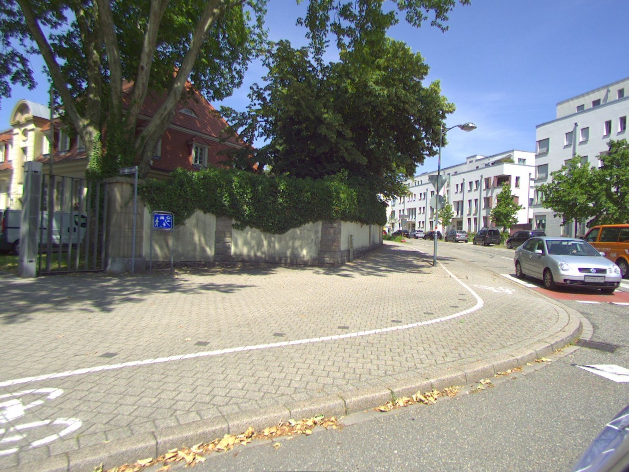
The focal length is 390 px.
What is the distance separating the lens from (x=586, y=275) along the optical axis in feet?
34.3

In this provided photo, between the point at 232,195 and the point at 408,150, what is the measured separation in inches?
397

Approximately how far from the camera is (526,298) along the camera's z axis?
899cm

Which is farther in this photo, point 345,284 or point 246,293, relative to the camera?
point 345,284

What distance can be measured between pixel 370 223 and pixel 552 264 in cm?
1017

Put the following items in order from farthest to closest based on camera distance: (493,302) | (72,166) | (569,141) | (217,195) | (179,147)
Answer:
(569,141)
(179,147)
(72,166)
(217,195)
(493,302)

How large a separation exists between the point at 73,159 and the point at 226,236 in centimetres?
1344

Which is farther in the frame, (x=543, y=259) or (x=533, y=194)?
(x=533, y=194)

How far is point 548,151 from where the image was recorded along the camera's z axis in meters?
45.2

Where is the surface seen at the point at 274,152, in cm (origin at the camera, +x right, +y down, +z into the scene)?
(-200, -396, 1915)

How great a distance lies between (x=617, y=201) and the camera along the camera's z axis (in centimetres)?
2274

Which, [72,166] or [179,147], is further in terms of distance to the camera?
[179,147]

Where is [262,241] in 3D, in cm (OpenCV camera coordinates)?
(-197, 21, 1457)

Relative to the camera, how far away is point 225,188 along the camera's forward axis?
14.0m

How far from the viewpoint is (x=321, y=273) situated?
41.1 feet

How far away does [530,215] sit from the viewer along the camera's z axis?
2268 inches

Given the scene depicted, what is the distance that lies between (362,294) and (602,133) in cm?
4242

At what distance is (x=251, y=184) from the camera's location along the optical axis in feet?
46.8

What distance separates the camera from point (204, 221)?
1394 centimetres

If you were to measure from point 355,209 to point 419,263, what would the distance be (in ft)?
11.2

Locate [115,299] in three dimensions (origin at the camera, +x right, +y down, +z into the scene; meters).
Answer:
(-3.83, 1.17, 7.41)

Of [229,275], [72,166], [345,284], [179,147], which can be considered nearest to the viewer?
[345,284]

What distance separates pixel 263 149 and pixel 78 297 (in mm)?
11731
